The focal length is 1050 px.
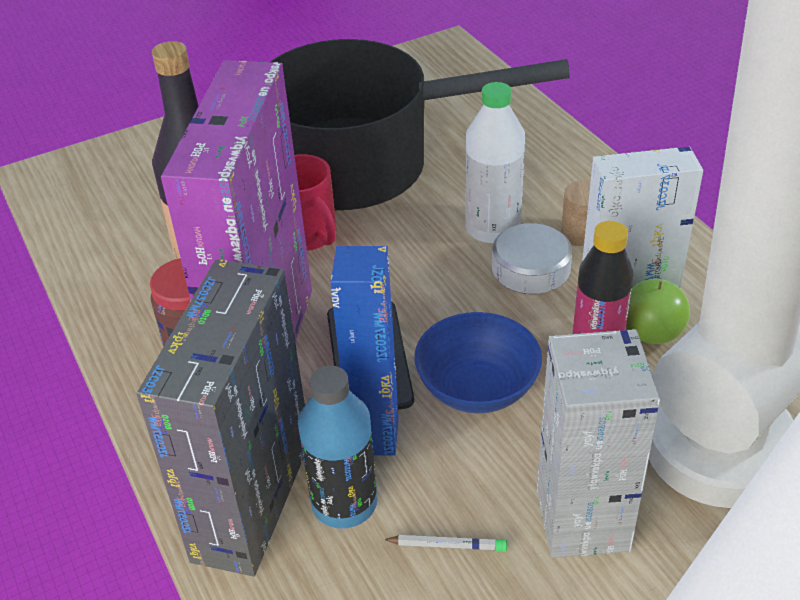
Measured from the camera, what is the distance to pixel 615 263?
94.7 centimetres

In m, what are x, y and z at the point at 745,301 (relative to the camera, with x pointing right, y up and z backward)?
(0.259, -0.001, -0.786)

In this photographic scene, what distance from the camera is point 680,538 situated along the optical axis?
0.887m

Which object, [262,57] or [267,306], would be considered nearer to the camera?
[267,306]

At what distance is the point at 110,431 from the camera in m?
1.000

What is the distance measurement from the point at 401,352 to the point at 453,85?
0.344 m

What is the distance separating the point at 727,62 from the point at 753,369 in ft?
7.875

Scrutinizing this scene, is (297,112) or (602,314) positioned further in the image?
(297,112)

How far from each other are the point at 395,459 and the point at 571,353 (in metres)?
0.246

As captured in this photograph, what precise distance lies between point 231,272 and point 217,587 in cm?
26.4

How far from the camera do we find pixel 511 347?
103.1cm

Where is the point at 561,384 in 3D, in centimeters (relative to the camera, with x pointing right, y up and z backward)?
(11.7, -6.1, -76.2)

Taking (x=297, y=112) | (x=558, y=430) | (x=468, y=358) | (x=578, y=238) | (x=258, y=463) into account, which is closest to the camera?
(x=558, y=430)

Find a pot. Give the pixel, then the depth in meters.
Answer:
(370, 95), 1.344 meters

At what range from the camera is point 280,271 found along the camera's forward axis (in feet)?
2.725

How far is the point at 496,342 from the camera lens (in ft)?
3.408

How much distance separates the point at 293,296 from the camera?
41.43 inches

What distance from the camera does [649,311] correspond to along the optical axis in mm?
1016
